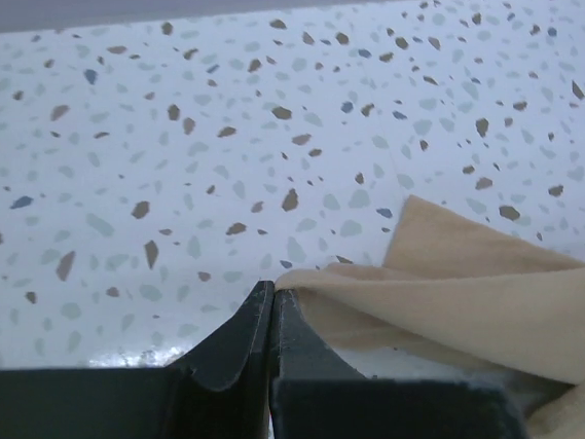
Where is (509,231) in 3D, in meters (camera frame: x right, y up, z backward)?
(0.212, -0.012, -0.386)

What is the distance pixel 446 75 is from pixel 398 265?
24.3 cm

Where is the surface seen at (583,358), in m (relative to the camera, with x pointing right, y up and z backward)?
(0.219, -0.104, -0.293)

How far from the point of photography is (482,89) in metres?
0.454

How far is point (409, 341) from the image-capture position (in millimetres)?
333

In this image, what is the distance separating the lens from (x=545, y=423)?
28.2 cm

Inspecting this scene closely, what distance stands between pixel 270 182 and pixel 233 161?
43 mm

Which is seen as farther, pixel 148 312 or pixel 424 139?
pixel 424 139

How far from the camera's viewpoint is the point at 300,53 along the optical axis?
0.460m

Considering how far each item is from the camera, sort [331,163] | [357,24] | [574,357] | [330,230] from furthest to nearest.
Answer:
[357,24] > [331,163] > [330,230] > [574,357]

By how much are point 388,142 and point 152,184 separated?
0.241 metres

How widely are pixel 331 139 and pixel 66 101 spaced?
0.280 metres

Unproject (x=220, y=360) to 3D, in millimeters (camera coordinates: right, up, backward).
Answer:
(-14, -28, -79)

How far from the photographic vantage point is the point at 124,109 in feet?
1.375

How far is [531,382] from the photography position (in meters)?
0.321

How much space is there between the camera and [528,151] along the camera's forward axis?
42.4 cm

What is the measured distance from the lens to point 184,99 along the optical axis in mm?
428

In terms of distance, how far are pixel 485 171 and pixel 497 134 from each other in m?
0.051

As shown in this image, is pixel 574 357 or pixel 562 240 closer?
pixel 574 357

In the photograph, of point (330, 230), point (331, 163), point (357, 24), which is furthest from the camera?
point (357, 24)

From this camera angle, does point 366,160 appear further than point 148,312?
Yes

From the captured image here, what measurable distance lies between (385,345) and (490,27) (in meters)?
0.416

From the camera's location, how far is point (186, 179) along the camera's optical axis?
391 mm
